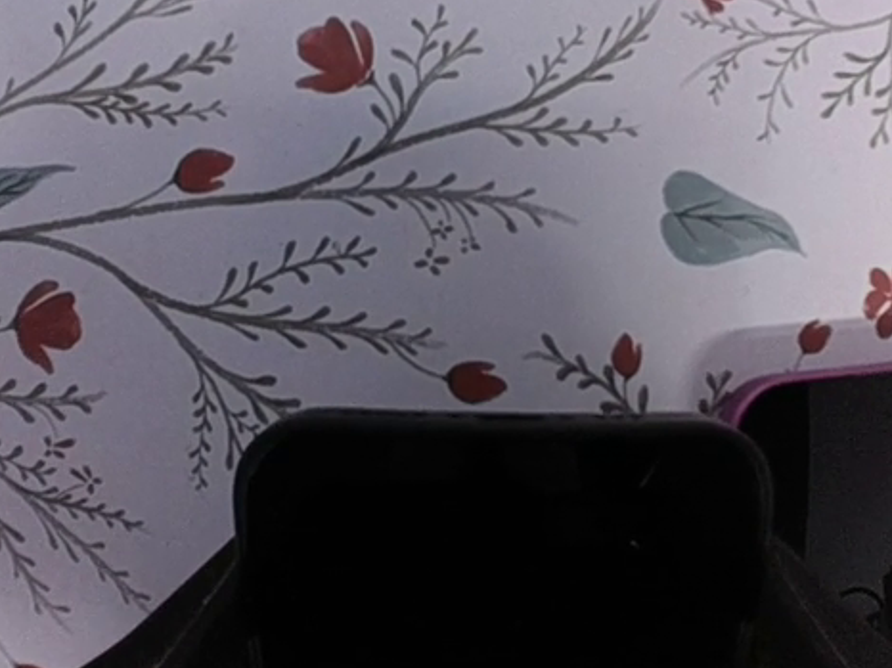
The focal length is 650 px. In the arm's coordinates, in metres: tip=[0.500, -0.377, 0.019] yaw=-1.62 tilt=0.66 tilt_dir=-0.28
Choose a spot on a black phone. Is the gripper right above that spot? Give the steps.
Black phone: at (437, 559)
Going straight down, the gripper lands at: (500, 570)
Gap right in the image ≈ -0.010 m
Gap up in the image ≈ 0.004 m
Image right, in the arm's axes = (cos(yaw), sin(yaw)) = (cos(-1.62), sin(-1.62)) = (-0.049, -0.999)
Image up, in the arm's axes = (-sin(yaw), cos(yaw)) = (0.999, -0.049)
Move = gap right × image right + gap up × image up = -0.010 × (-0.049, -0.999) + 0.004 × (0.999, -0.049) = (0.004, 0.010) m
Goal = tip + move = (0.500, -0.377) + (0.004, 0.010) = (0.504, -0.367) m
Distance to move = √(0.004² + 0.010²) = 0.011 m
Lined up (within 0.02 m)? 0.011 < 0.02, so yes
